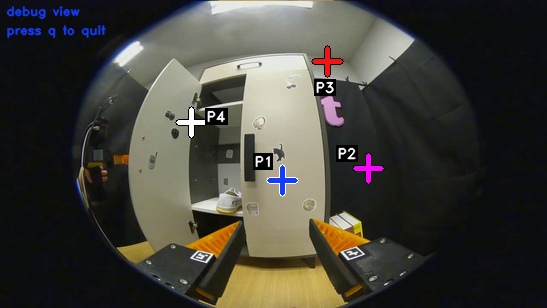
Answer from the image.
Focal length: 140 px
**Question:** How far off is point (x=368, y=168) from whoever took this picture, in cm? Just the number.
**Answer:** 78.8

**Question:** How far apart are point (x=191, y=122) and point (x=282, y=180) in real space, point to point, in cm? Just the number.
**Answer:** 43.9

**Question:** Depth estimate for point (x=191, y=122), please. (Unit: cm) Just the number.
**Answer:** 47.0

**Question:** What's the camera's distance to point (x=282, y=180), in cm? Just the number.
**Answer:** 39.7

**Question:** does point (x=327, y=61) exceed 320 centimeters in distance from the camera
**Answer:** No

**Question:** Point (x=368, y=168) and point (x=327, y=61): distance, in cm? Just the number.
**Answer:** 199.0

